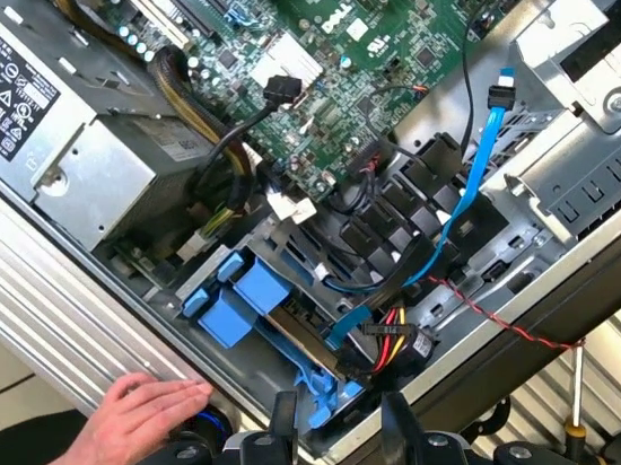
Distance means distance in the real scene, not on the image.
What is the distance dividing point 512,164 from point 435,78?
108 millimetres

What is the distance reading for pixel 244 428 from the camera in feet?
1.54

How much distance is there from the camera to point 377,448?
0.866ft

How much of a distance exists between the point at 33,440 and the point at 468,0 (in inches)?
49.79

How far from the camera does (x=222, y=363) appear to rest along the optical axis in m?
0.28

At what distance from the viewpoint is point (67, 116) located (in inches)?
9.23

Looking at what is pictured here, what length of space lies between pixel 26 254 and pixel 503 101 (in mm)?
456

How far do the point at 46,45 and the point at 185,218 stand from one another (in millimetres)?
149

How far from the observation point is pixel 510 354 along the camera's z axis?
24.0 cm

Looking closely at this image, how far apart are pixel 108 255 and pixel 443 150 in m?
0.22

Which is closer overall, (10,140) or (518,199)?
(10,140)

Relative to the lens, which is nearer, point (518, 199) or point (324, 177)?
point (518, 199)

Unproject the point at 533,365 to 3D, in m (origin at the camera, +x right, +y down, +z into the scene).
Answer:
(0.122, 0.073, 0.241)

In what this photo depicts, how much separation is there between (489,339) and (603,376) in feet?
0.95

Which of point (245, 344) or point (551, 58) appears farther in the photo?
point (245, 344)

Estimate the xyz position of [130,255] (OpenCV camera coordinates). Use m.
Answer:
(-0.113, 0.015, 0.277)

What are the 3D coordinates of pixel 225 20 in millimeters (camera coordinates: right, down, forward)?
(-69, -170, 357)

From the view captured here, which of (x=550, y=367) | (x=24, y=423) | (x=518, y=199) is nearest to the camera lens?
(x=518, y=199)

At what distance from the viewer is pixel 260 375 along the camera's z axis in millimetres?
301

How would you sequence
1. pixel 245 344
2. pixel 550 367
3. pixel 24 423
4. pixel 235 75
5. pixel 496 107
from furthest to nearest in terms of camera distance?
pixel 24 423, pixel 550 367, pixel 235 75, pixel 245 344, pixel 496 107

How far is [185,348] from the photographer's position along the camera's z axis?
258 mm

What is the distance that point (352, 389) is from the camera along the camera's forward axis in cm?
26.3

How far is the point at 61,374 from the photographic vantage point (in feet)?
1.58
